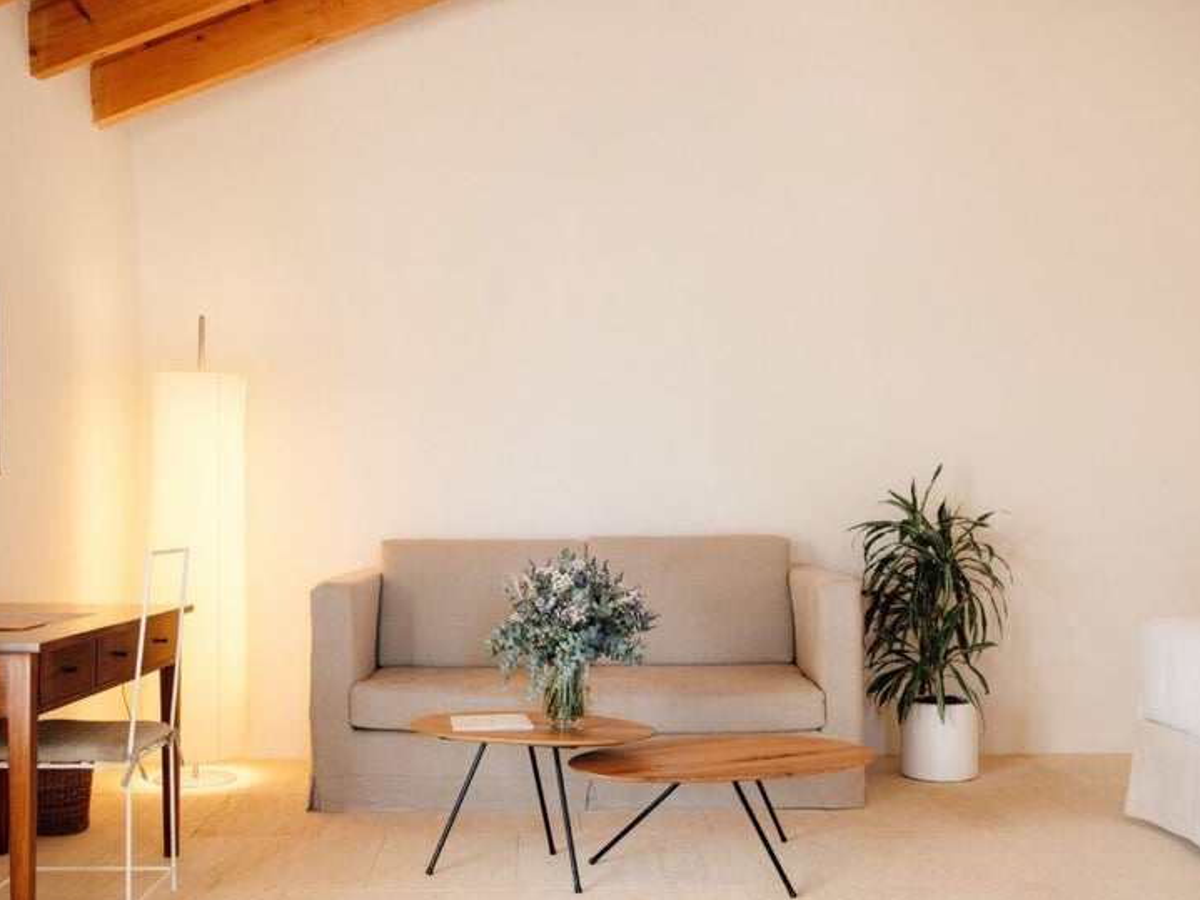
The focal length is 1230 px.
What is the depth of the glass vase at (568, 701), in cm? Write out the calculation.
Endpoints: (565, 665), (565, 731)
Real span ≈ 19.1 cm
Span in the image = 731 - 665 = 66 px
Depth = focal length × real span / span in the image = 1230 × 19.1 / 66 = 356.0 cm
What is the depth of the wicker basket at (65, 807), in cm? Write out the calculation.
Endpoints: (65, 769), (65, 836)
Real span ≈ 22.5 cm
Span in the image = 836 - 769 = 67 px
Depth = focal length × real span / span in the image = 1230 × 22.5 / 67 = 413.1 cm
